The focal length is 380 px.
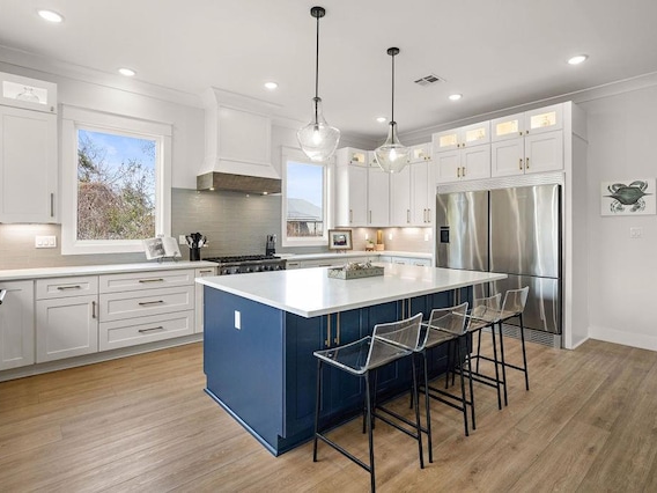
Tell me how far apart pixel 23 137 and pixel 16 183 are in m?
0.41

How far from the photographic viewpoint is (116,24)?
3.07 m

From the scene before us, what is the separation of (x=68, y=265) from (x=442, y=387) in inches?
148

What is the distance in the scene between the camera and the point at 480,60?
3572 mm

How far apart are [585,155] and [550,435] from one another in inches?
131

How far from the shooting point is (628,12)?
8.92 feet

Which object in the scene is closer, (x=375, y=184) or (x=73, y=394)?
(x=73, y=394)

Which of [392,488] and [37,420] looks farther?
[37,420]

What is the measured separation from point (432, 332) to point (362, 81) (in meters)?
2.86

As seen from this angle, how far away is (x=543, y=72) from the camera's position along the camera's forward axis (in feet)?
12.5

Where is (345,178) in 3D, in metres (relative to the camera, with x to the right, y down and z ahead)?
(0.27, -1.06, 6.02)

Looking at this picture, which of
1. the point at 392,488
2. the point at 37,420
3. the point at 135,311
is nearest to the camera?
the point at 392,488

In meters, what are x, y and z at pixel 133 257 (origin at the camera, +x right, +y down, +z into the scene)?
(-2.16, 0.12, 4.36)

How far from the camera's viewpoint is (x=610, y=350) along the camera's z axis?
12.9 feet

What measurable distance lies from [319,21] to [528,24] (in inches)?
63.6

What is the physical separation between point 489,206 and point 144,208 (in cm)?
406

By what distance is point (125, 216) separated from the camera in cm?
440

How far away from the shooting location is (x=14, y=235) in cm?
369

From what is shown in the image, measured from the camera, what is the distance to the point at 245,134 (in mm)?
4767

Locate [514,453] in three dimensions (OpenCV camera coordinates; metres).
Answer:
(1.06, 1.18, 2.15)

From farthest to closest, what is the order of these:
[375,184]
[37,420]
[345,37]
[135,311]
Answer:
[375,184] → [135,311] → [345,37] → [37,420]

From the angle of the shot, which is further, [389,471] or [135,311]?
[135,311]

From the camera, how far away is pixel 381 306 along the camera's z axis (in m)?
2.63
